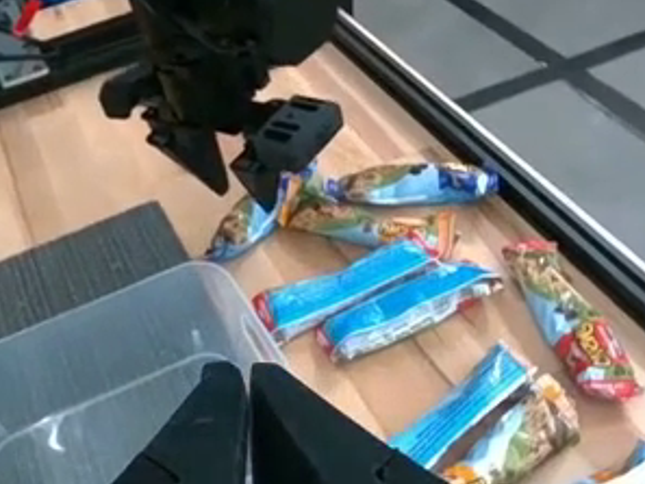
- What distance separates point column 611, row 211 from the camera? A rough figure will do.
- Approximately 179 centimetres
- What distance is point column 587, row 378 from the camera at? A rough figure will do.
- Approximately 45 centimetres
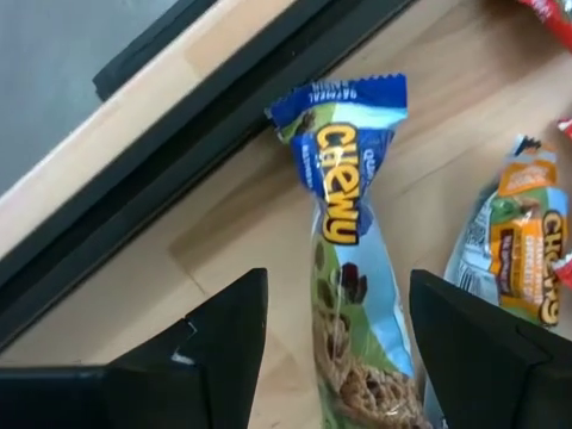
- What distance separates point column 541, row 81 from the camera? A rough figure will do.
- Approximately 12 centimetres
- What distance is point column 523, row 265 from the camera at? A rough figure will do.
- Approximately 11 centimetres
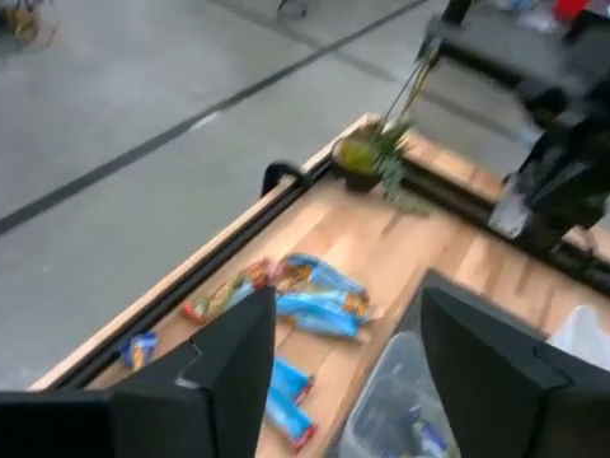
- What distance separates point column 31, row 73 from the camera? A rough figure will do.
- Approximately 228 centimetres
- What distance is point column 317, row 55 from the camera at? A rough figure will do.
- Approximately 297 centimetres
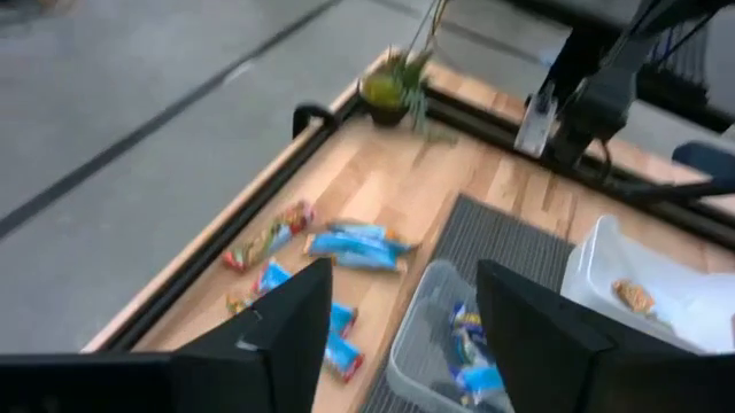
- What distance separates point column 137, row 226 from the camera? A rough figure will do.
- Approximately 140 centimetres
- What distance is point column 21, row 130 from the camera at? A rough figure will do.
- Approximately 162 centimetres
